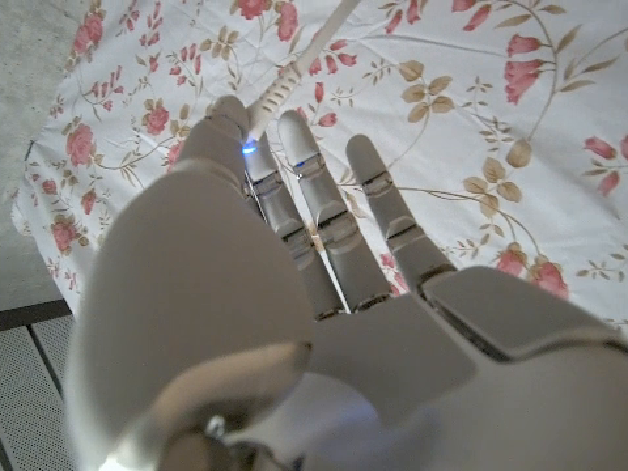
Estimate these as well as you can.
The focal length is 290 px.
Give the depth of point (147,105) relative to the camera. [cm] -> From where the picture was taken, point (147,105) is about 47.3 centimetres away.
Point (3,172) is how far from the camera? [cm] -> Point (3,172) sits 71.4 centimetres from the camera.
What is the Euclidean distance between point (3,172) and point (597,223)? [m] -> A straight line from point (3,172) to point (597,223) would be 1.173 metres long.
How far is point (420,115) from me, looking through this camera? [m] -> The distance between the lens and point (420,115) is 0.323 metres.
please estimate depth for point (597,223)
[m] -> Seen from the camera, point (597,223) lies at a depth of 0.272 metres.
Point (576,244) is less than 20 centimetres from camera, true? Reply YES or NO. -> NO
